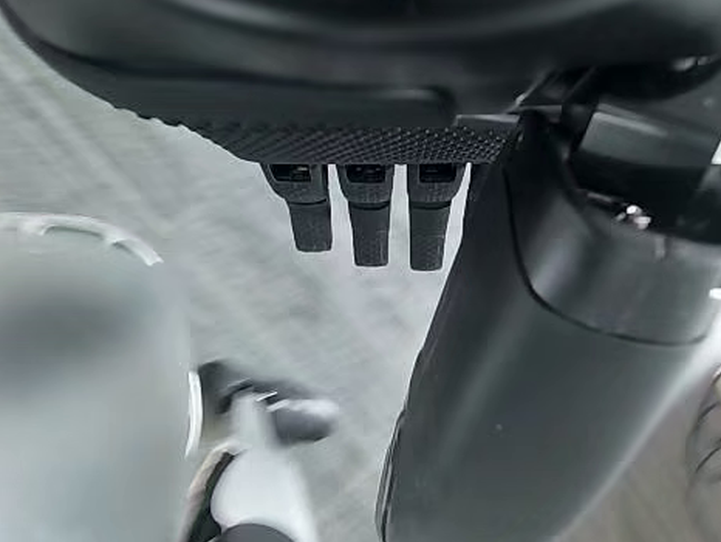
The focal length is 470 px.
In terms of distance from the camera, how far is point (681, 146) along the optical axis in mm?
53

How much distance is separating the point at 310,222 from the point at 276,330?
1.641 feet

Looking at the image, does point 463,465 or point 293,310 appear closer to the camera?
point 463,465

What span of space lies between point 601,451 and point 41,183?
2.017 ft

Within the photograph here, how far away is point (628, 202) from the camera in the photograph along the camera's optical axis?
0.060m

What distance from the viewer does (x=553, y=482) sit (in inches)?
3.19

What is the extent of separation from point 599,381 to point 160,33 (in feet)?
0.237

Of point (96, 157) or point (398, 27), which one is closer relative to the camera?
point (398, 27)

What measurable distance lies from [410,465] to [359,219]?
9.2 cm

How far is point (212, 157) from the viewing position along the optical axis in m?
0.573

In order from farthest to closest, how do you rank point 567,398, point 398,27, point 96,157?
point 96,157 → point 567,398 → point 398,27

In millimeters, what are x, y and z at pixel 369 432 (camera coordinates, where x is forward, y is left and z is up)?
(700, -15, -239)

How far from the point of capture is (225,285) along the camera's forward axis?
0.607 meters

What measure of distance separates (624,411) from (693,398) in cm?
102.8

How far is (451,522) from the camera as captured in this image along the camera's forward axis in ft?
0.309

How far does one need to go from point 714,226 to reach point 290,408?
1.955ft

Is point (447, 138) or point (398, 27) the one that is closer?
point (398, 27)

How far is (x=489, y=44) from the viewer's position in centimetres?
4.8

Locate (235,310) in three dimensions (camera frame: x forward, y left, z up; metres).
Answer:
(0.617, 0.156, -0.050)

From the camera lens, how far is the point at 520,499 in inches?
3.37

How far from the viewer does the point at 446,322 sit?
83 millimetres

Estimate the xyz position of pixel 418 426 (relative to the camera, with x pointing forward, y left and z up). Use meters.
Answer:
(0.093, -0.012, -0.031)

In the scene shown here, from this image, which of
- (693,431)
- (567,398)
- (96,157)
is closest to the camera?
(567,398)
